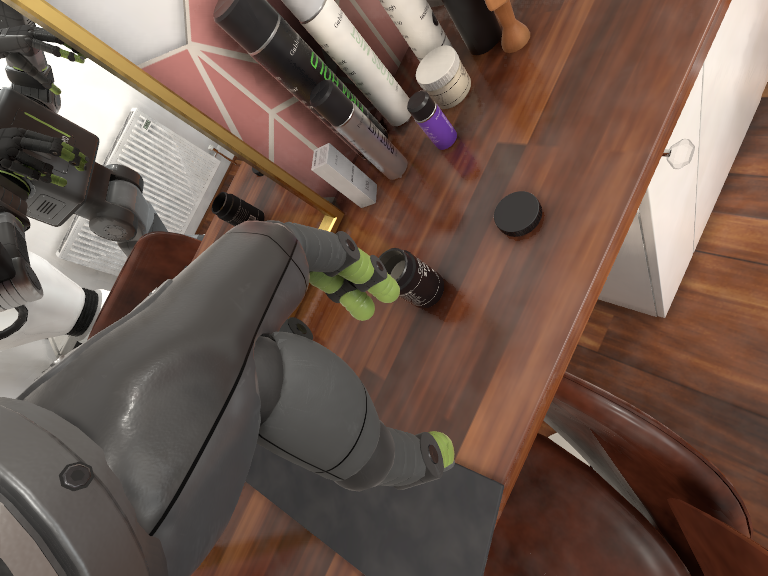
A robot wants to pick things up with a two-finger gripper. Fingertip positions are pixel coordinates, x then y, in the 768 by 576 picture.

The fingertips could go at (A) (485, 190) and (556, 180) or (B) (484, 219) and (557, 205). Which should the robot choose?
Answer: B

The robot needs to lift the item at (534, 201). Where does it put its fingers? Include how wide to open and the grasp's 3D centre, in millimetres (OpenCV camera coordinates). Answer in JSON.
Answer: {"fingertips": [[491, 234], [547, 196]], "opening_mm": 75, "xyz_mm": [161, -86, 475]}

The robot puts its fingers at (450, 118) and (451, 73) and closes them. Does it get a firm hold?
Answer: No

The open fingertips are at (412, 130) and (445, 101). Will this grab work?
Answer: Yes

